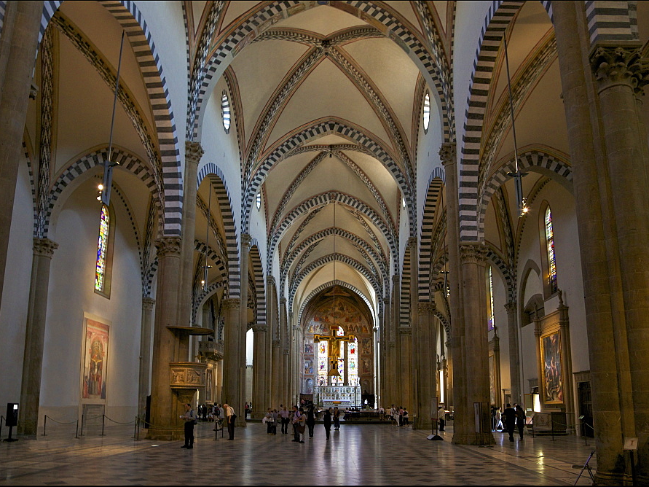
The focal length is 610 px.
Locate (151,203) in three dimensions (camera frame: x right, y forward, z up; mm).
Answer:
(-7023, 24794, 1639)

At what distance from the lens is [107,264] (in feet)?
78.2

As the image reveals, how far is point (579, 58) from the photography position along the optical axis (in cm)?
822

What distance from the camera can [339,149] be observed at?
92.7ft

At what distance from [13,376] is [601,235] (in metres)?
16.0

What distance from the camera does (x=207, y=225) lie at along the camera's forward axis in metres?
21.5

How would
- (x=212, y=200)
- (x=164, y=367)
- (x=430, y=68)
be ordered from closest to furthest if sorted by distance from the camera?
(x=164, y=367), (x=430, y=68), (x=212, y=200)

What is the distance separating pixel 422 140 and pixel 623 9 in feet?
47.2

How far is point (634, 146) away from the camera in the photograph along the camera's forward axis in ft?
25.0

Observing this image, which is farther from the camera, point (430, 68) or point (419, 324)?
point (419, 324)

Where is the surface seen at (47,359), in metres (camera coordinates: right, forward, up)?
(-8.69, 19.25, -3.63)

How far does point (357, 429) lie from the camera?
85.4ft

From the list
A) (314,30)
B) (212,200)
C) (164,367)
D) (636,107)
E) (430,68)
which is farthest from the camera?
(212,200)

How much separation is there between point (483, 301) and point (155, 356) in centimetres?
822

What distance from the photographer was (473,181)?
15921 millimetres

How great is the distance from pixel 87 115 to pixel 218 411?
10554 mm

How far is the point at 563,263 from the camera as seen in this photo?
67.9 ft

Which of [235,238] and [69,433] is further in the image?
[235,238]

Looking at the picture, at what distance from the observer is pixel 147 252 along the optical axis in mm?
26521

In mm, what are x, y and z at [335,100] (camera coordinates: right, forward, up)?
(442, 24496, 5754)

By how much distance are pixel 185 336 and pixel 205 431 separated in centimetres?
810

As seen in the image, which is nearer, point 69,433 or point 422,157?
point 69,433

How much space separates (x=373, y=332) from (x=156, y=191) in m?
39.6
